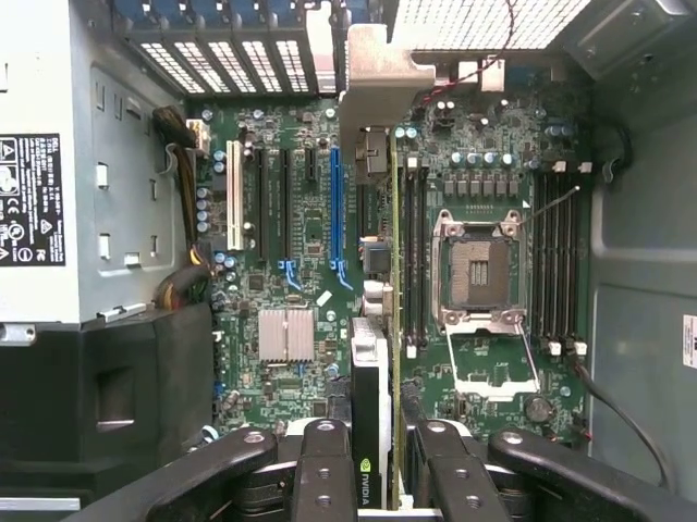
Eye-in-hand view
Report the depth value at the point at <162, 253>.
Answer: 30.9 centimetres
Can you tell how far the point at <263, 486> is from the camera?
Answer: 9.4 centimetres
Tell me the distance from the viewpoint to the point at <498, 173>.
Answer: 34.6 centimetres
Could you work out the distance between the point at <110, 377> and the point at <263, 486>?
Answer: 16.7 centimetres
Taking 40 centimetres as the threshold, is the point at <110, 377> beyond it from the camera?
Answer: No
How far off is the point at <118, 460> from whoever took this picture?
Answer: 22.7 centimetres
